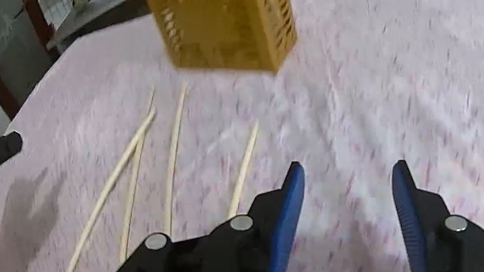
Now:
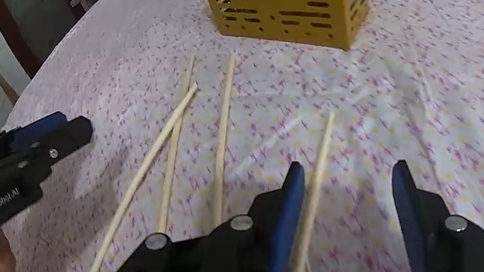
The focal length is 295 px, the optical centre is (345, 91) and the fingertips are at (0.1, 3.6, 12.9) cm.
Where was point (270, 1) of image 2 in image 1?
[211, 37]
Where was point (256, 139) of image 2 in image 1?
[199, 149]
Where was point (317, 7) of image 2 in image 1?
[245, 39]
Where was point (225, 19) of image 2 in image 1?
[179, 54]
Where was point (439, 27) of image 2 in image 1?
[355, 46]
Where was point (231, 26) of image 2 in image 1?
[183, 60]
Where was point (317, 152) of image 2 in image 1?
[243, 154]
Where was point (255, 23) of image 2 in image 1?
[201, 57]
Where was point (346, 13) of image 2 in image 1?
[270, 42]
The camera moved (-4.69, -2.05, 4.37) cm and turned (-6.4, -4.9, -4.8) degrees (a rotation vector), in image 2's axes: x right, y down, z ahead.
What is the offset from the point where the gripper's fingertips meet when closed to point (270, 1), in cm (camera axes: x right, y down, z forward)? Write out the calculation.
Match in image 1: (211, 37)
Lens distortion: too large to triangulate
Estimated depth ≈ 25.0 cm
Right of the camera ≈ -6.7 cm
Down from the camera ≈ -8.1 cm
From the fingertips = (right, down, depth) - fingertips = (-6.7, -8.1, 25.0) - (0.1, 3.6, 12.9) = (-6.8, -11.7, 12.1) cm
Between the fingers? no
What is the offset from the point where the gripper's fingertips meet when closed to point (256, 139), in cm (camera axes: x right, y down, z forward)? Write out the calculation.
Match in image 1: (199, 149)
Lens distortion: too large to triangulate
Estimated depth ≈ 20.1 cm
Right of the camera ≈ -6.3 cm
Down from the camera ≈ 3.4 cm
From the fingertips = (right, down, depth) - fingertips = (-6.3, 3.4, 20.1) - (0.1, 3.6, 12.9) = (-6.4, -0.2, 7.2) cm
Between the fingers? no
